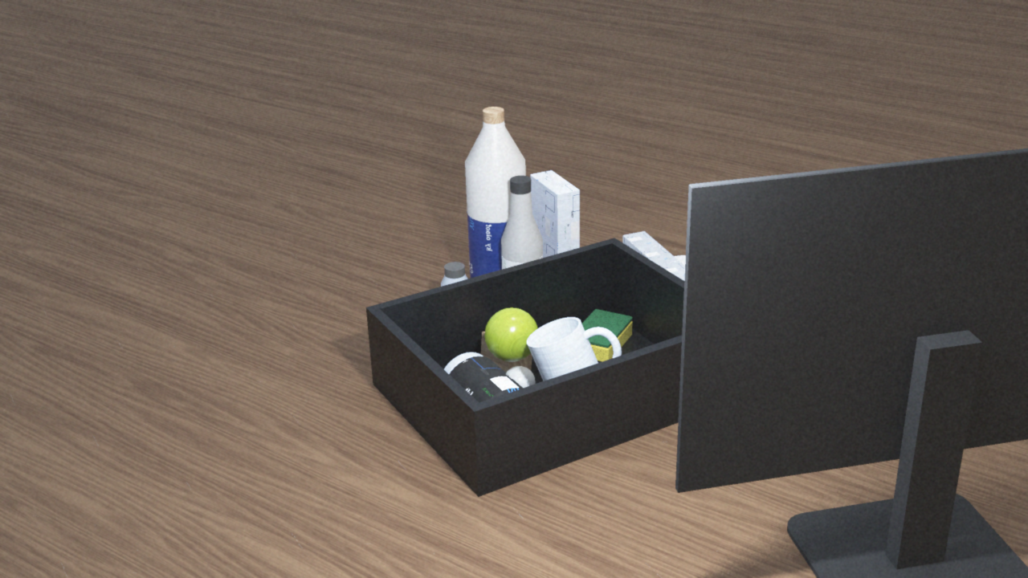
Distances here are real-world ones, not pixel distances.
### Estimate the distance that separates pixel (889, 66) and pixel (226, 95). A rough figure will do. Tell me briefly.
Around 157 cm.

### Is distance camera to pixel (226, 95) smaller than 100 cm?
No

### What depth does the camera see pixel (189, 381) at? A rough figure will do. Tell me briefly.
Approximately 168 cm.

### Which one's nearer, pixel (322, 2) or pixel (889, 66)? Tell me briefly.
pixel (889, 66)

